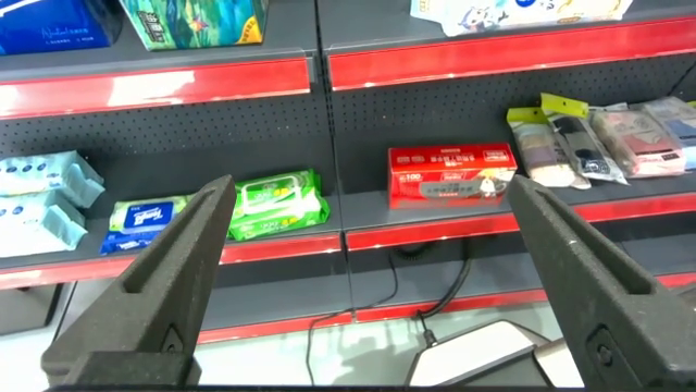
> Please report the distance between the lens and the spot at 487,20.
That's 0.353 meters.
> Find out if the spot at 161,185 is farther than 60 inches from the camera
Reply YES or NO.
NO
